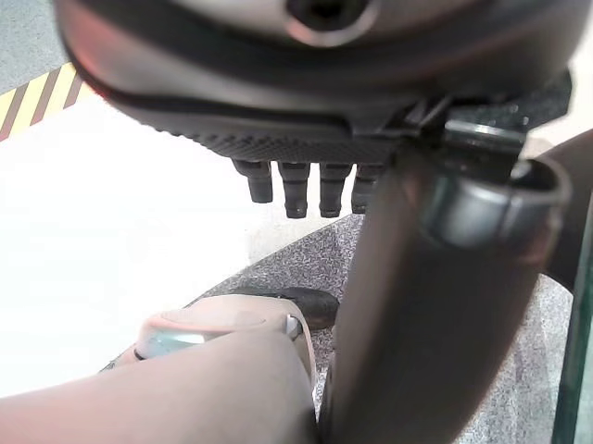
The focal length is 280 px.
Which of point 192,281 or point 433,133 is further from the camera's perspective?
point 192,281

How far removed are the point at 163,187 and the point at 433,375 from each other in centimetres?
57.2

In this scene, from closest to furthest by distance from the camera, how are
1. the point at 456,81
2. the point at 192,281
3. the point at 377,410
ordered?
1. the point at 456,81
2. the point at 377,410
3. the point at 192,281

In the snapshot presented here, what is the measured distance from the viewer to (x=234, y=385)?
110 millimetres

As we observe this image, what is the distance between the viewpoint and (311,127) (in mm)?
62

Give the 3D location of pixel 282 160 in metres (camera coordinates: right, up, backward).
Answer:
(-0.009, 0.022, -0.086)

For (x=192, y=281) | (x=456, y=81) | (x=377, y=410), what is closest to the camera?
(x=456, y=81)

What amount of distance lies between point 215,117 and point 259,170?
95mm

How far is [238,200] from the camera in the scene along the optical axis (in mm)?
546

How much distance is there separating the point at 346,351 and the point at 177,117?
0.262 ft

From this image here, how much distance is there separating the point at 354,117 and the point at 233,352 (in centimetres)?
12.5

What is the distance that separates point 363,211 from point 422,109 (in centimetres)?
11.4

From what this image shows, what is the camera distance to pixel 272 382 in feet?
0.414

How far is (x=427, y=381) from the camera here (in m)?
0.074

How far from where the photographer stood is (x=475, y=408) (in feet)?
0.281

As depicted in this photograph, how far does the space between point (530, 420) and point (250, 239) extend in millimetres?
606

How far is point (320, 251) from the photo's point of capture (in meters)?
0.540

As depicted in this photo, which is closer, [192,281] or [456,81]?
[456,81]

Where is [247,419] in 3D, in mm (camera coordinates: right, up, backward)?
(-21, -63, -95)

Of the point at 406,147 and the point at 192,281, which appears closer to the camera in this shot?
the point at 406,147

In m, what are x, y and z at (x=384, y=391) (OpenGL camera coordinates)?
(0.021, -0.045, -0.079)

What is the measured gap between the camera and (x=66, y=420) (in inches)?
2.63

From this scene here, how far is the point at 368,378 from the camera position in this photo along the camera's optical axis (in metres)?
0.081
